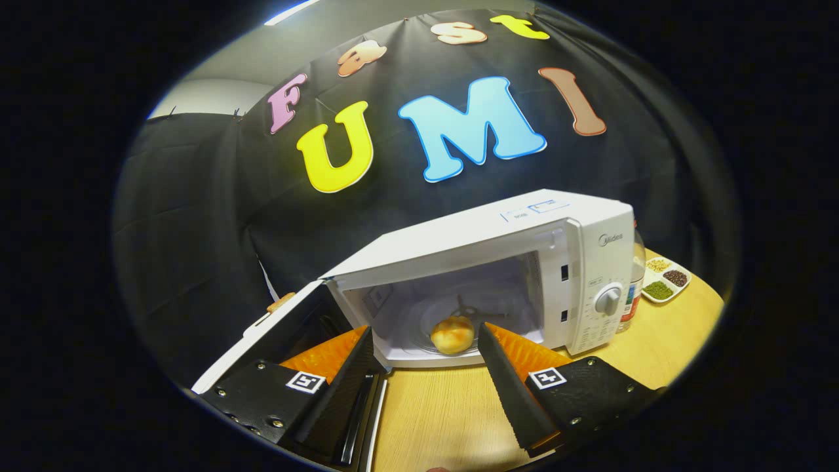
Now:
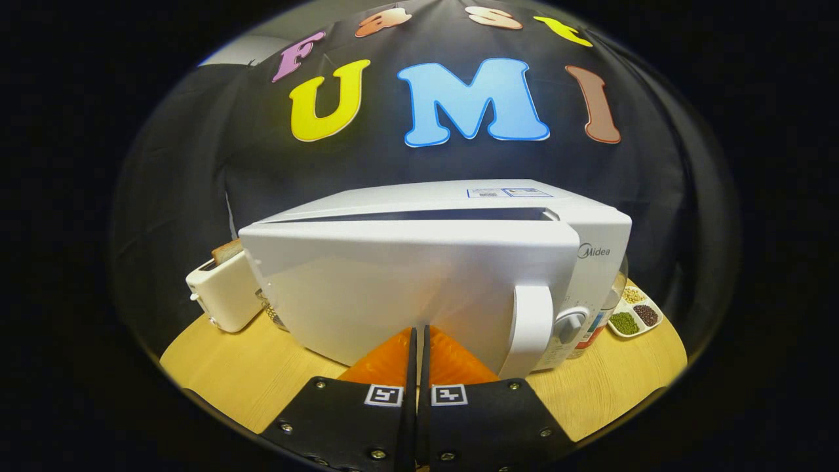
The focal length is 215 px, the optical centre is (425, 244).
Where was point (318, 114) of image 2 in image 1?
[334, 163]
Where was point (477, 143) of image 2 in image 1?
[488, 166]
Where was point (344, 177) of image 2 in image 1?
[376, 219]
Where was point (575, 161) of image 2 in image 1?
[575, 162]
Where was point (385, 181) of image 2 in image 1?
[416, 217]
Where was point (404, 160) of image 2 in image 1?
[428, 195]
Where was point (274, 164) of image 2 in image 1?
[302, 216]
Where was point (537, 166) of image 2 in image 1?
[544, 173]
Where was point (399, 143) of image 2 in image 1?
[420, 181]
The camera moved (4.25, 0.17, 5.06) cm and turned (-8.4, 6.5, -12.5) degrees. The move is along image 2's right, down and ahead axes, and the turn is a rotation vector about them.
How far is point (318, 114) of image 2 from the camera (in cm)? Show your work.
Same point in image 1: (334, 163)
Lens distortion: too large to triangulate
Estimated depth ≈ 47.7 cm
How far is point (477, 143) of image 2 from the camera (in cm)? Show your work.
Same point in image 1: (488, 166)
Lens distortion: too large to triangulate
Estimated depth ≈ 44.4 cm
